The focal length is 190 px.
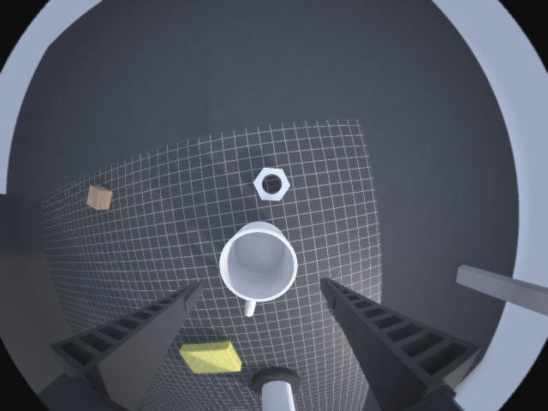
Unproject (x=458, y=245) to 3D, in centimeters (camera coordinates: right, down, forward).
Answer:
(164.2, 35.4, 108.1)

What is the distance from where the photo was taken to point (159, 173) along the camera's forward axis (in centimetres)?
23.7

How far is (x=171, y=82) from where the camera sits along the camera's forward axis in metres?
0.948

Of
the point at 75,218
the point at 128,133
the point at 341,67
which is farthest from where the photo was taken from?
the point at 341,67

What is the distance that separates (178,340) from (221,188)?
26.9 cm

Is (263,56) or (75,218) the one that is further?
(263,56)

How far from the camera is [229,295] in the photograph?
24.2 cm

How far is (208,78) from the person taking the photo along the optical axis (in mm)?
964

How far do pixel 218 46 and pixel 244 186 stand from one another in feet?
4.477

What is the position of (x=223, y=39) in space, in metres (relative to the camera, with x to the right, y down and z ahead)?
(-0.365, -1.208, 0.969)

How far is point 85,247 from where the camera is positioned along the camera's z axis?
0.225 meters

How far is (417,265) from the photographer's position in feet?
3.428

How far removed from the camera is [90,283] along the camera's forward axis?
0.224 meters

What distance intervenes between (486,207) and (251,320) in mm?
2556

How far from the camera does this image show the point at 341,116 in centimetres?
101.2

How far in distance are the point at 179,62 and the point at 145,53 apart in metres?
0.456

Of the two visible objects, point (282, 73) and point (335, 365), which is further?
point (282, 73)

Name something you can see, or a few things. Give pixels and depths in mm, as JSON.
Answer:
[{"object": "sponge", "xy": [211, 356], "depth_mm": 213}, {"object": "nut", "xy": [279, 175], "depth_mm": 227}, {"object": "block", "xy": [98, 198], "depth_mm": 201}, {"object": "mug", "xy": [258, 264], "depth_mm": 241}]
